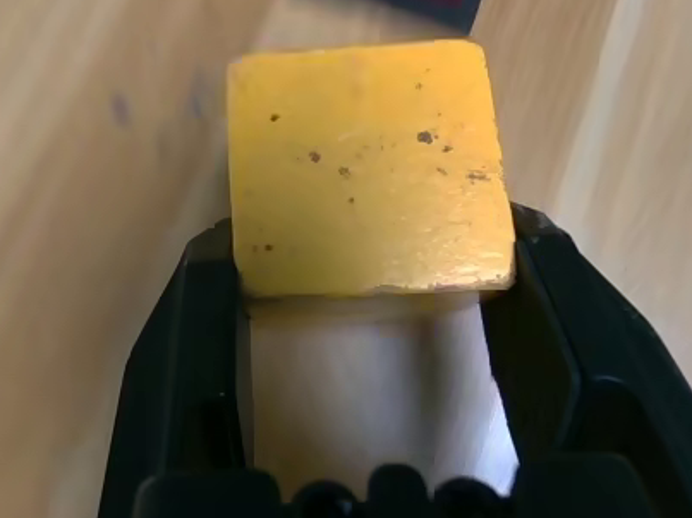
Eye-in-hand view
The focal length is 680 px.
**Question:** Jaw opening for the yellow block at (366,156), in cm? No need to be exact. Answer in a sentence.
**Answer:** The real width of the yellow block at (366,156) is roughly 4 centimeters.

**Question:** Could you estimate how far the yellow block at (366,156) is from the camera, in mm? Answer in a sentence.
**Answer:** Along the camera's viewing axis, the yellow block at (366,156) is 109 millimeters out.

